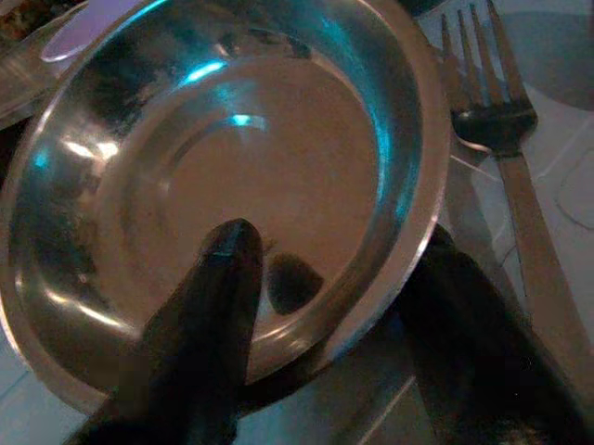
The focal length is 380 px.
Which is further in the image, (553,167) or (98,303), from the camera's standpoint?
(98,303)

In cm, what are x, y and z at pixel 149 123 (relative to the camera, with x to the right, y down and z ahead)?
(-6.6, -4.2, 16.6)

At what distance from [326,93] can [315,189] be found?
0.036 meters

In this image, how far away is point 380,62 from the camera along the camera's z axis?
0.344 ft

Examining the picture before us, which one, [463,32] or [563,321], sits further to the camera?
[463,32]

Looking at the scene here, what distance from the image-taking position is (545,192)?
0.097 m

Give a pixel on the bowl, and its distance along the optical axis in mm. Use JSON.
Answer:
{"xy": [242, 185], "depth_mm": 138}

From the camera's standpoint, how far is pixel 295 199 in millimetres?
123

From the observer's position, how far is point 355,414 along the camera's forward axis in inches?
3.39

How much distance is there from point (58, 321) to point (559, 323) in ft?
0.469

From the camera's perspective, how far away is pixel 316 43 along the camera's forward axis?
13.1 cm

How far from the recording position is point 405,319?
0.087 metres

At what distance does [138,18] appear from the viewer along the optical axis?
148mm

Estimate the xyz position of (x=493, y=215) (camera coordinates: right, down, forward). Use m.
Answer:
(0.052, -0.001, 0.100)

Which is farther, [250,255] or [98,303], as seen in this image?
[98,303]

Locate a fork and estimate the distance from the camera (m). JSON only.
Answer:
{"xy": [492, 121], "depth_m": 0.111}

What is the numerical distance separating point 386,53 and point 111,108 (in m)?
0.122

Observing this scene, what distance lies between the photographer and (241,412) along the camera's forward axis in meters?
0.077

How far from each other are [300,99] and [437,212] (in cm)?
7.9
